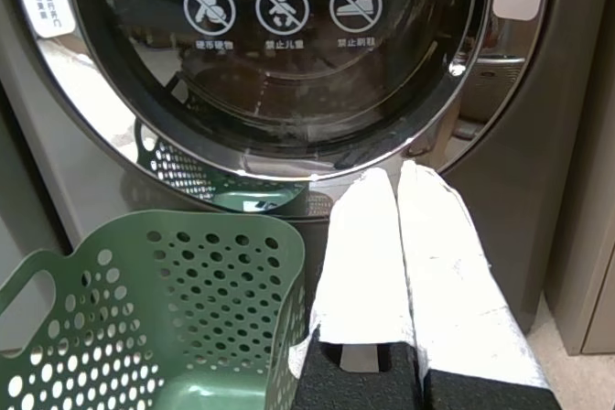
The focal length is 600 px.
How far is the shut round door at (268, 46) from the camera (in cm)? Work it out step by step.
Real size ≈ 51.4 cm
Edges: (38, 46), (534, 46)
Apparent size = 534 - 38 = 496 px
Depth = focal length · real size / apparent size = 600 · 51.4 / 496 = 62.2 cm
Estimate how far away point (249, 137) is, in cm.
69.7
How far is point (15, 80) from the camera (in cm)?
67.5
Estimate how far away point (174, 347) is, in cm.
86.8
